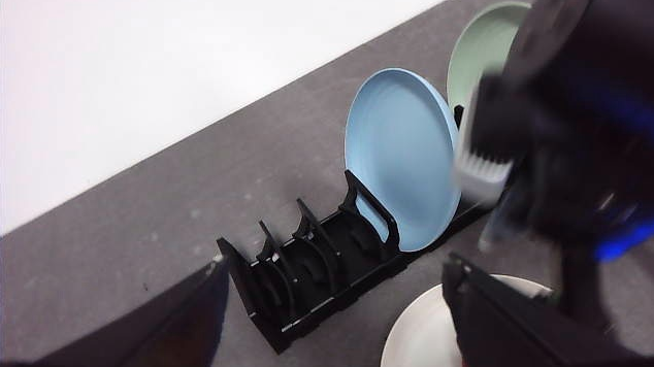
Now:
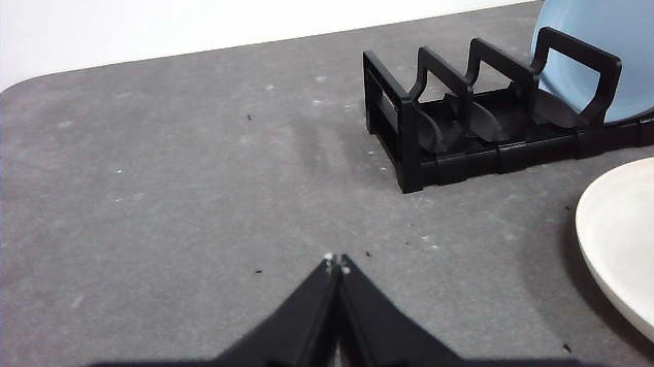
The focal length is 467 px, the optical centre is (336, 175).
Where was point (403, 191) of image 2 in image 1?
[277, 352]
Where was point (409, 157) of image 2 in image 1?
[271, 336]
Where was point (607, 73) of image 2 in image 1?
[390, 225]
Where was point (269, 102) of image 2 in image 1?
[159, 260]
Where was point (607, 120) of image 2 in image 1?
[401, 250]
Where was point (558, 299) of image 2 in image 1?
out of view
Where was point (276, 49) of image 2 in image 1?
[149, 174]
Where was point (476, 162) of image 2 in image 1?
[321, 312]
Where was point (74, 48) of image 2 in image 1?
out of view
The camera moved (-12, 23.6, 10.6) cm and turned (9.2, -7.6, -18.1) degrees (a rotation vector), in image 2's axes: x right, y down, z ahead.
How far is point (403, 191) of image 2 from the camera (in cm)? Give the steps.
Same point in image 1: (277, 352)
Lens distortion: small
Without the rotation = (277, 352) rotated by (-9.2, 7.6, 18.1) degrees = (269, 419)
Shift in y = 419 - 191 = 228 px
Pixels from centre = 419 - 175 = 244 px
Depth = (focal length · move down - pixels from centre · move ahead) / shift = (467 · 23.6 - 244 · 10.6) / 228 = (11021.2 - 2586.4) / 228 = 8434.8 / 228 = 37.0 cm
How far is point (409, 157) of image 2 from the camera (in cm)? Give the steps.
Same point in image 1: (271, 336)
Lens distortion: small
Without the rotation = (271, 336) rotated by (-9.2, 7.6, 18.1) degrees = (269, 400)
Shift in y = 400 - 157 = 243 px
Pixels from centre = 400 - 175 = 225 px
Depth = (focal length · move down - pixels from centre · move ahead) / shift = (467 · 23.6 - 225 · 10.6) / 243 = (11021.2 - 2385) / 243 = 8636.2 / 243 = 35.5 cm
